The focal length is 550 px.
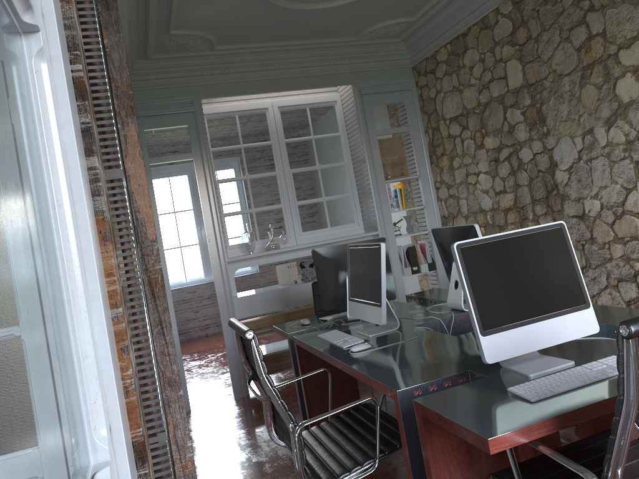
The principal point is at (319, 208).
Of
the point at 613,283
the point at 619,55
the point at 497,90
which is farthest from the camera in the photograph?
the point at 497,90

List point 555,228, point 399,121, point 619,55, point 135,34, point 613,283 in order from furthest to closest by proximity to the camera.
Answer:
point 399,121
point 135,34
point 613,283
point 619,55
point 555,228

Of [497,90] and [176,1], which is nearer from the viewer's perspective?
[176,1]

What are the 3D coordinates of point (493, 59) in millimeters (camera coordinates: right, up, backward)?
(1388, 1191, -4413)

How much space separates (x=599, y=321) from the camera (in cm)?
240

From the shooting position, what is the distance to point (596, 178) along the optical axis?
362 cm

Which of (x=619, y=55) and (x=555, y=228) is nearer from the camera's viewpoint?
(x=555, y=228)

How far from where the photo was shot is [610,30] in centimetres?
334

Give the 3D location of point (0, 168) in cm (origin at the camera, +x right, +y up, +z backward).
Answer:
(-19, 2, -33)

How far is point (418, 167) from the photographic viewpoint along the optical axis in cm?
554

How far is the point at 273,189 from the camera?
544 centimetres

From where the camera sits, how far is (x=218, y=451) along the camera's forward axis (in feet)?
12.0

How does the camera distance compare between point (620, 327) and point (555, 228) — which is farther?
point (555, 228)

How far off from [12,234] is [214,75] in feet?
15.7

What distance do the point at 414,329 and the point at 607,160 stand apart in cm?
175

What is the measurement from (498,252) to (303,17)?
3031mm

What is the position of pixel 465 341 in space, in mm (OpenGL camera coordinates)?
(651, -594, -2468)

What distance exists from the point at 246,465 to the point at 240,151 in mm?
2941

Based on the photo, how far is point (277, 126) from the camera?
18.0ft

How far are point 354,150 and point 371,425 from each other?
355cm

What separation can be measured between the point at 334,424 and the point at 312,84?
11.5 feet

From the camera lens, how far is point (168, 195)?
8.58m

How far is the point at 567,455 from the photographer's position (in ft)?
5.91
